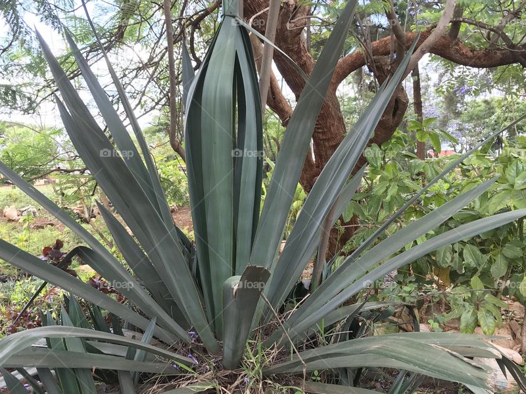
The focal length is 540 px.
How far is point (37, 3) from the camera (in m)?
2.308
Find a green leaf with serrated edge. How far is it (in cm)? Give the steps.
Pixel: (381, 253)
Opposite edges: (267, 340), (494, 180)
Span in the image = √((494 − 267)² + (340 − 180)²) = 278 px
Physical span ≈ 85.0 cm
Distance = focal length × physical span / span in the image = 540 × 85.0 / 278 = 165.1 cm
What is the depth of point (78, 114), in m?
1.592
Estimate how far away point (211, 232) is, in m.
1.660
